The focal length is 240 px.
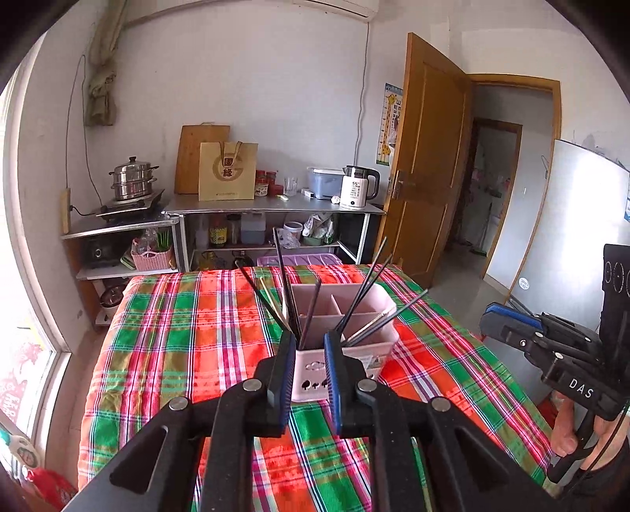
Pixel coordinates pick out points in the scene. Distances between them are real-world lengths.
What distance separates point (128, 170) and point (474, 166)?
3800 millimetres

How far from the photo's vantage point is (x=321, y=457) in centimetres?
23.9

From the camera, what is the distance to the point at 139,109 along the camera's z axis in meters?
0.926

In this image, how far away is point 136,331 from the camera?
36.0 centimetres

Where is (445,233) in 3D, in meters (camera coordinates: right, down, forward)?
(1.100, -0.348, 1.772)

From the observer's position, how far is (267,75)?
1116mm

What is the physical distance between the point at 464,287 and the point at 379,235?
1473mm

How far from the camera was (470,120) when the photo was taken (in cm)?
129.3

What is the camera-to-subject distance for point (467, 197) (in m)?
2.845

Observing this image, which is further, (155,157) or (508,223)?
(508,223)

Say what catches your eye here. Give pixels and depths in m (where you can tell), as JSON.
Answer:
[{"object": "pink utensil holder", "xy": [346, 334]}, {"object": "desk", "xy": [165, 354], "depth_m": 0.335}]

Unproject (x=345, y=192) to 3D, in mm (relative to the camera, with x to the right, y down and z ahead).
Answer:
(181, -458, 1263)

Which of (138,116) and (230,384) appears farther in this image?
(138,116)

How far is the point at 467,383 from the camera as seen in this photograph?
348 mm

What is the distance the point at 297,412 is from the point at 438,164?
5.506 feet

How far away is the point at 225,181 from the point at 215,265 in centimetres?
57.0

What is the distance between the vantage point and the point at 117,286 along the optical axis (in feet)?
3.700

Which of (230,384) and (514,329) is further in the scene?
(230,384)
